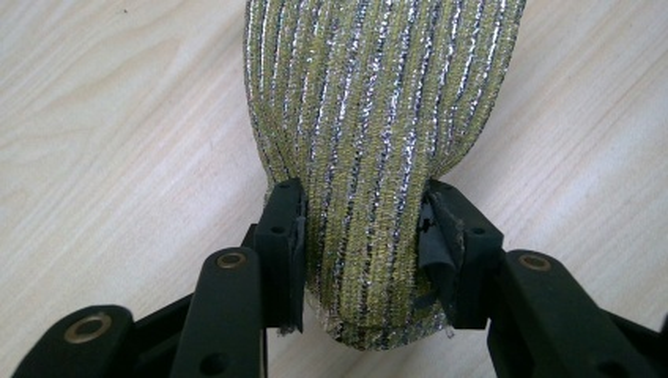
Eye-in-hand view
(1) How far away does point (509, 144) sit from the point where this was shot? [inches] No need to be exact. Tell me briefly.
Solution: Somewhere near 6 inches.
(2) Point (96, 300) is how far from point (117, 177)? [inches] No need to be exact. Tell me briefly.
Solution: Best guess: 2 inches.
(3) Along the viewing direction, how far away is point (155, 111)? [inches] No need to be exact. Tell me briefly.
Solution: Looks like 6 inches.
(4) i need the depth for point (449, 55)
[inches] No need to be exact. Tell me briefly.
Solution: Approximately 3 inches.
